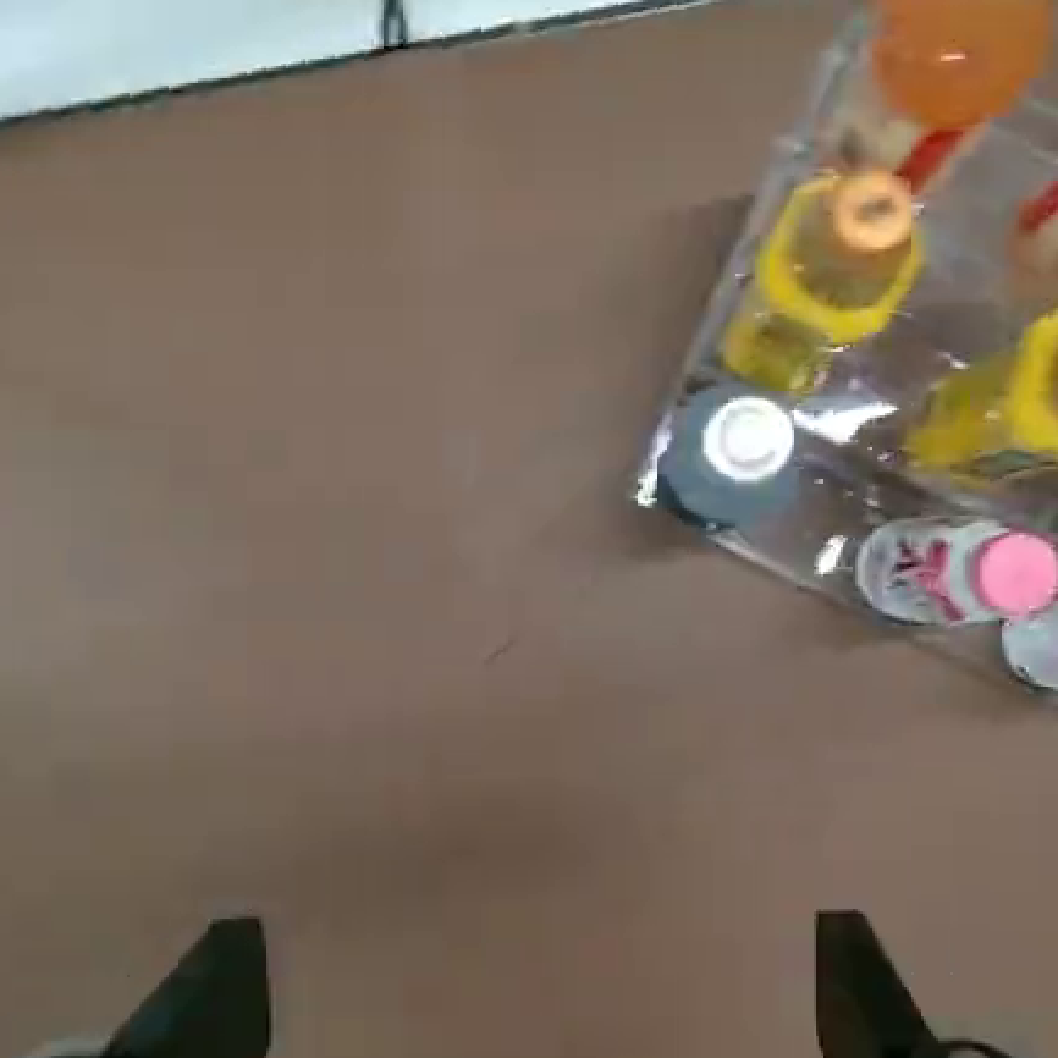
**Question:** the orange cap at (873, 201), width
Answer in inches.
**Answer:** Just about 1 inch.

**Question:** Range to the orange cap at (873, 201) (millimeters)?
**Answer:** Around 338 millimeters.

